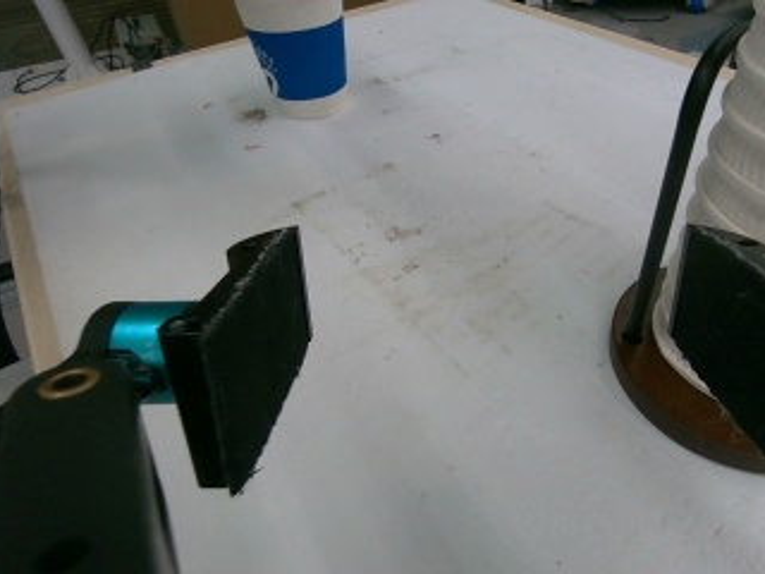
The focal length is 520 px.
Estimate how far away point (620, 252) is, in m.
0.281
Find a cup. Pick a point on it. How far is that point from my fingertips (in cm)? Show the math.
Where the fingertips would meet: pixel (490, 316), depth ≈ 11.2 cm
Cup: pixel (292, 27), depth ≈ 36.0 cm
Forward = object depth - fingertip depth = 36.0 - 11.2 = 24.8 cm
Right of the fingertips ≈ -11.8 cm
Down from the fingertips ≈ -18.7 cm
Straight-line distance = √(forward² + right² + down²) = √(24.8² + (-11.8)² + (-18.7)²) = 33.2 cm
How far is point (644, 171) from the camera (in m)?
0.339
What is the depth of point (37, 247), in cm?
30.9
